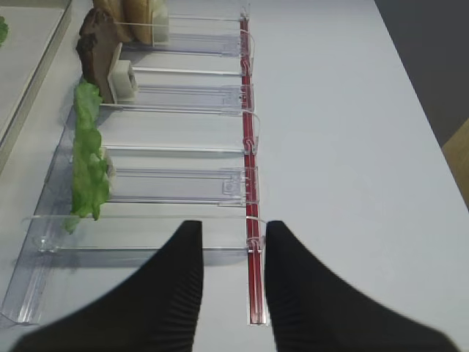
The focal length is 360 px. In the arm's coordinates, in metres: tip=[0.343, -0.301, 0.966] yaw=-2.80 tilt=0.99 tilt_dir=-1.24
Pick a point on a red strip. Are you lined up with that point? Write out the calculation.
Red strip: pixel (249, 147)
Where the gripper would land, going straight down: (229, 334)
Offset right in the picture ~ 0.018 m
Offset up in the picture ~ 0.174 m
Picture right, in the arm's axes = (cos(yaw), sin(yaw)) = (cos(-2.80), sin(-2.80)) = (-0.942, -0.335)
Picture up, in the arm's axes = (-sin(yaw), cos(yaw)) = (0.335, -0.942)
Move = offset right * picture right + offset up * picture up = 0.018 * (-0.942, -0.335) + 0.174 * (0.335, -0.942) = (0.041, -0.170) m
New position = tip + move = (0.343, -0.301) + (0.041, -0.170) = (0.384, -0.471) m
Length of the move = sqrt(0.041**2 + (-0.170)**2) = 0.175 m
Lined up (within 0.02 m)? 0.175 >= 0.02, so no
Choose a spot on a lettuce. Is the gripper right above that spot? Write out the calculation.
Lettuce: pixel (89, 157)
Where the gripper would land, going straight down: (229, 334)
Offset right in the picture ~ -0.095 m
Offset up in the picture ~ 0.091 m
Picture right, in the arm's axes = (cos(yaw), sin(yaw)) = (cos(-2.80), sin(-2.80)) = (-0.942, -0.335)
Picture up, in the arm's axes = (-sin(yaw), cos(yaw)) = (0.335, -0.942)
Move = offset right * picture right + offset up * picture up = -0.095 * (-0.942, -0.335) + 0.091 * (0.335, -0.942) = (0.120, -0.054) m
New position = tip + move = (0.343, -0.301) + (0.120, -0.054) = (0.463, -0.355) m
Length of the move = sqrt(0.120**2 + (-0.054)**2) = 0.132 m
Lined up (within 0.02 m)? 0.132 >= 0.02, so no
